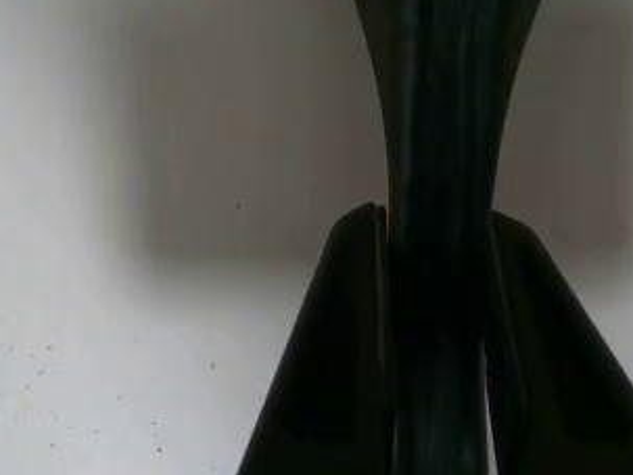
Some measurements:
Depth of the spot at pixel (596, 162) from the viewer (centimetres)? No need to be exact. The camera is 14 centimetres from the spot at pixel (596, 162).
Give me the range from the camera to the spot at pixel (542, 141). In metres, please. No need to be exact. Depth: 0.14 metres.
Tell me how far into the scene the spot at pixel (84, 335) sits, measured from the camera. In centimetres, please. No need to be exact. Somewhere near 16 centimetres.
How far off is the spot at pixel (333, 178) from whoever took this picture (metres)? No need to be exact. The spot at pixel (333, 178) sits about 0.15 metres away.
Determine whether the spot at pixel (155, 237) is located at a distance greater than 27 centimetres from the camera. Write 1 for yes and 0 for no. 0
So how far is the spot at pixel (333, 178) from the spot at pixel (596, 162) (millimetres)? Close to 55 millimetres.
